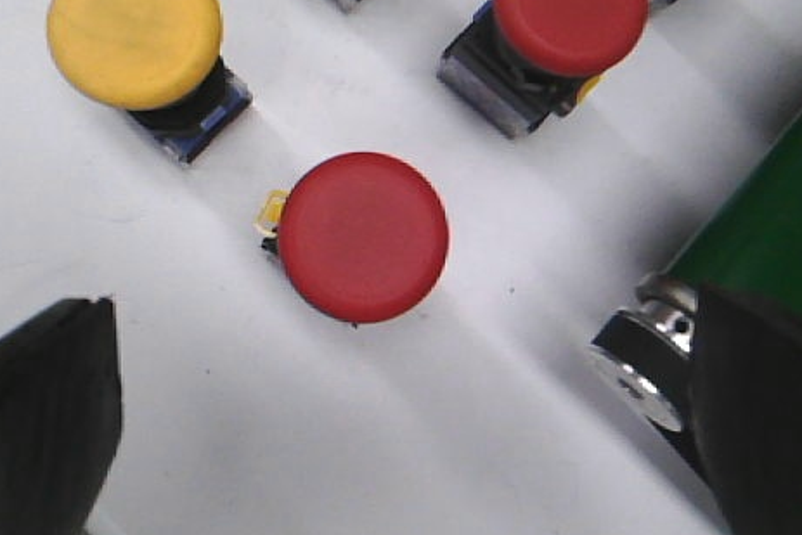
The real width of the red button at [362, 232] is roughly 3.8 cm.
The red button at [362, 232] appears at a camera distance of 19.0 cm.
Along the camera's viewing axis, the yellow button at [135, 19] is 19.3 cm out.
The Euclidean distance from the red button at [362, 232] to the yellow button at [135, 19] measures 7.0 cm.
